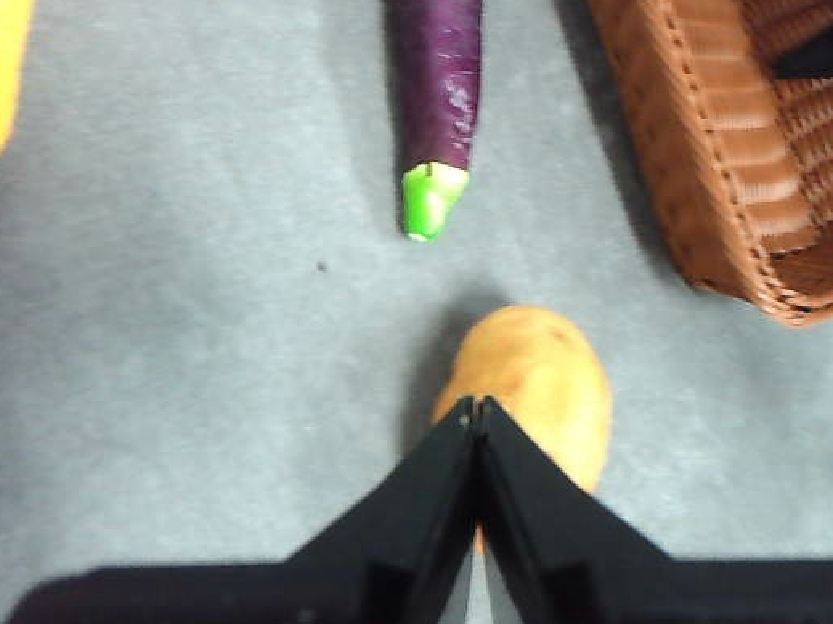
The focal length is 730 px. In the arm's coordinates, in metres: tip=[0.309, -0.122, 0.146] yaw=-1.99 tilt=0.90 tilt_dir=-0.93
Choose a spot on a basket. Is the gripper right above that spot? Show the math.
Basket: pixel (790, 201)
Where the gripper would land: (256, 493)
Error right in the image ~ 0.317 m
Error up in the image ~ 0.193 m
Image right, in the arm's axes = (cos(yaw), sin(yaw)) = (cos(-1.99), sin(-1.99)) = (-0.407, -0.913)
Image up, in the arm's axes = (-sin(yaw), cos(yaw)) = (0.913, -0.407)
Move = error right * image right + error up * image up = 0.317 * (-0.407, -0.913) + 0.193 * (0.913, -0.407) = (0.047, -0.368) m
New position = tip + move = (0.309, -0.122) + (0.047, -0.368) = (0.356, -0.490) m
Distance to move = sqrt(0.047**2 + (-0.368)**2) = 0.371 m
Lined up (within 0.02 m)? 0.371 >= 0.02, so no
